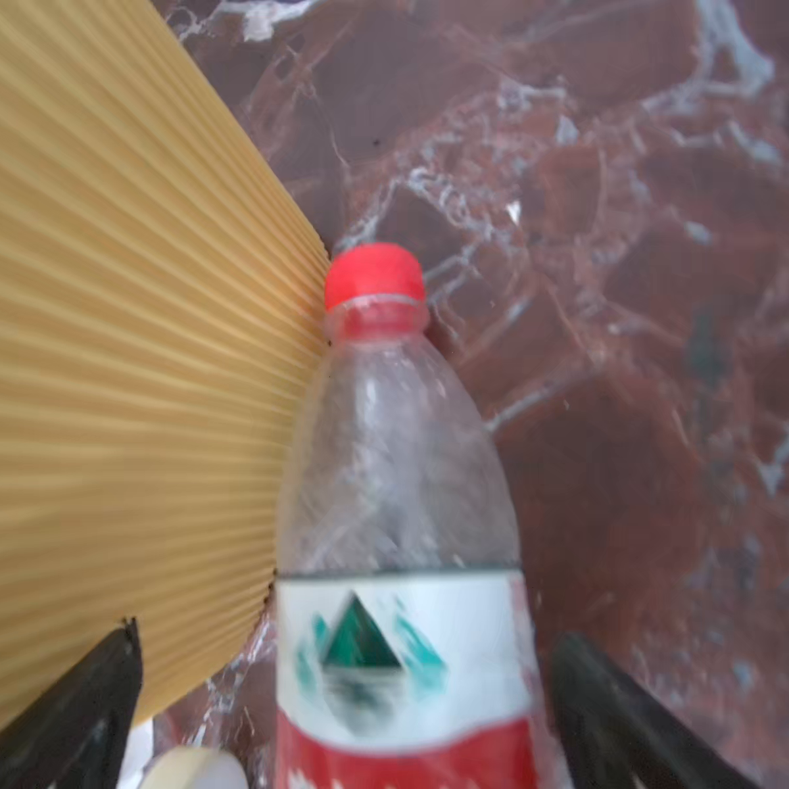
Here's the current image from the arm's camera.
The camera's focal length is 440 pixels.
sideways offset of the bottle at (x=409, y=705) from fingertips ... 14 millimetres to the right
